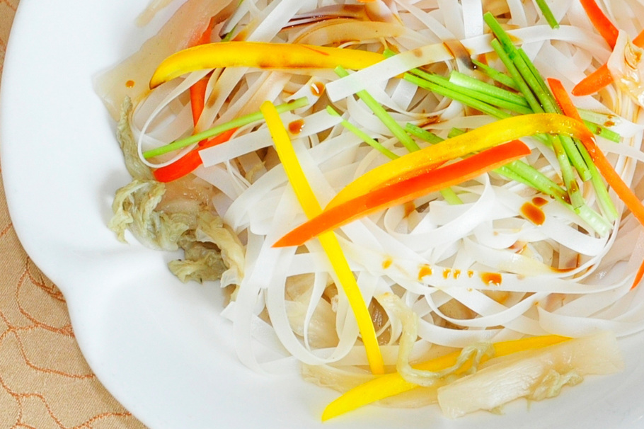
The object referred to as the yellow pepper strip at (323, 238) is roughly 8 cm long.
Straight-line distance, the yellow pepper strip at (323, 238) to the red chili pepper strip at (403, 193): 3 cm.
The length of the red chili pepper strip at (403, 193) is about 8 cm.
